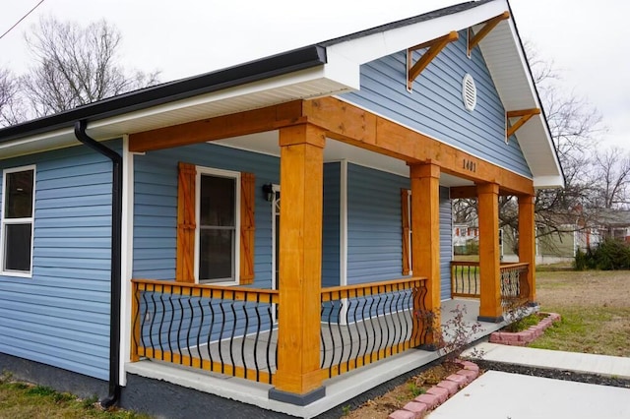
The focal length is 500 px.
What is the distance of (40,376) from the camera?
5.77 m

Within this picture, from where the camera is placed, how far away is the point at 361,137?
462 cm

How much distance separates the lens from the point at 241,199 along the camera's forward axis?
6.15 m

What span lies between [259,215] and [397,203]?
10.5ft

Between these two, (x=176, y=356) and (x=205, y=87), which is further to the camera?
(x=176, y=356)

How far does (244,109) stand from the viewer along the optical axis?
4.05 m

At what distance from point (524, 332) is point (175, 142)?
584cm

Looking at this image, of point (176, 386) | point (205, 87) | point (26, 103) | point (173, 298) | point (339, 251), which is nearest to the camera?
point (205, 87)

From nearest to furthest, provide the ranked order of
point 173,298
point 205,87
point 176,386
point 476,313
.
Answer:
point 205,87 → point 176,386 → point 173,298 → point 476,313

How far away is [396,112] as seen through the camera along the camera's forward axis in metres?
5.33

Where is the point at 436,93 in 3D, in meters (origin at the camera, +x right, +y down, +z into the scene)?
(1.57, -1.49, 6.48)

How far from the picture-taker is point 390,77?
532cm

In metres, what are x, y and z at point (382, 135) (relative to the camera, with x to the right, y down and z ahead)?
(0.67, -0.74, 4.98)

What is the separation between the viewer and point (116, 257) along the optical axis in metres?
4.88

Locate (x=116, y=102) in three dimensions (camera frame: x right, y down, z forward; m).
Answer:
(-1.71, -0.92, 4.32)

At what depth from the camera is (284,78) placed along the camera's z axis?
133 inches

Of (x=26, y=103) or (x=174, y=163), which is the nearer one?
(x=174, y=163)

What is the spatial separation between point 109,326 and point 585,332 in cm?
743

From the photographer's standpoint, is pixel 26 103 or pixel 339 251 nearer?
pixel 339 251

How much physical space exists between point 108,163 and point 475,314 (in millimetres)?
6351

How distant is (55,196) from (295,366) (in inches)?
145

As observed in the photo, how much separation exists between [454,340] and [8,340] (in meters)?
5.46

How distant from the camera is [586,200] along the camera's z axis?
2286cm
